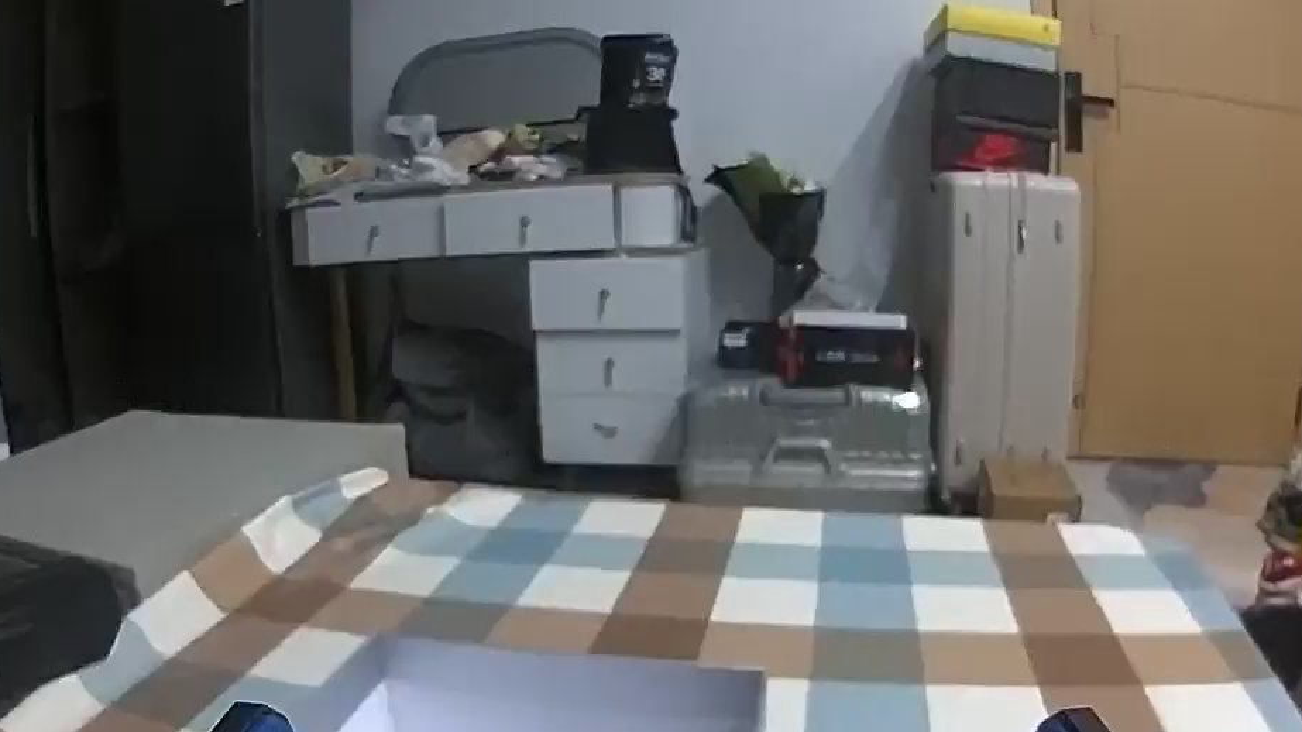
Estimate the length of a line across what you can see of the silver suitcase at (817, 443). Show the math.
Actual size ≈ 45.9 cm
Edge pixels: (686, 438), (932, 448)
Size in pixels = √((932 - 686)² + (448 - 438)²) = 246 px
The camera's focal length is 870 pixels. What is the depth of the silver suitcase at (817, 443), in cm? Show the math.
Depth = focal length × actual size / size in pixels = 870 × 45.9 / 246 = 162.3 cm
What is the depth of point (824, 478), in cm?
158.9
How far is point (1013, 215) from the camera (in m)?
1.578
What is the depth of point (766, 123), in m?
2.093
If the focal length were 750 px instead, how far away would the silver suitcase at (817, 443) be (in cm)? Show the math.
Depth = focal length × actual size / size in pixels = 750 × 45.9 / 246 = 139.9 cm
